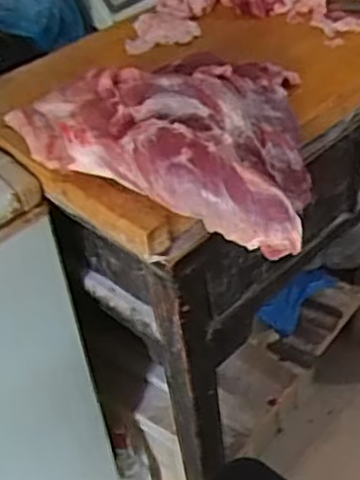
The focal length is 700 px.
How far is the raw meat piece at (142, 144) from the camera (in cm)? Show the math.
Endpoints: (6, 116), (303, 238)
Actual size ~ 34.3 cm
Apparent size = sqrt((303 - 6)**2 + (238 - 116)**2) = 321 px
Depth = focal length * actual size / apparent size = 700 * 34.3 / 321 = 74.8 cm
